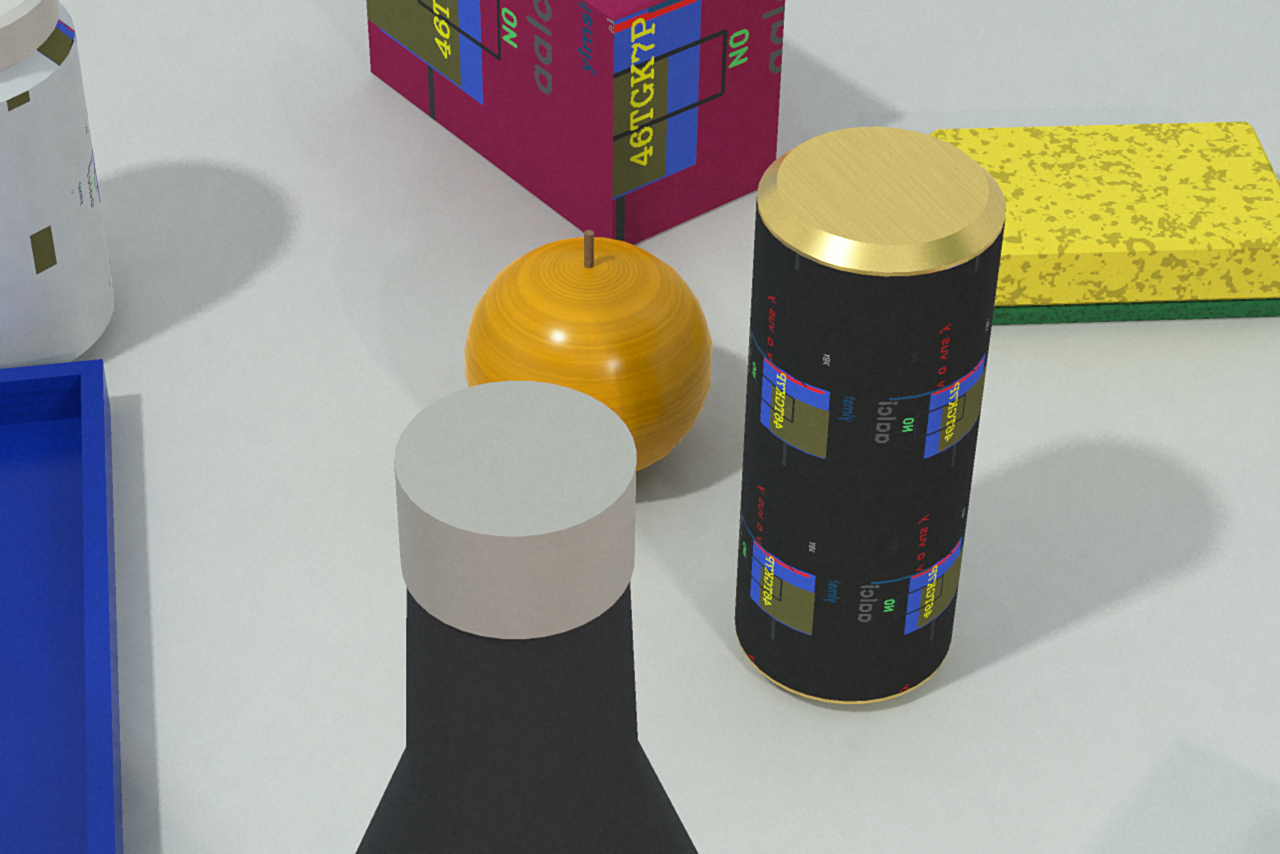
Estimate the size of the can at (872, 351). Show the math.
Real size ≈ 13.8 cm
Opposite edges: (853, 703), (885, 127)
Size in the image = √((885 - 853)² + (703 - 127)²) = 577 px
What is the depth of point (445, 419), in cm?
31.6
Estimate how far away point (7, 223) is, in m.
0.65
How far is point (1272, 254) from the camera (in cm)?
70.6
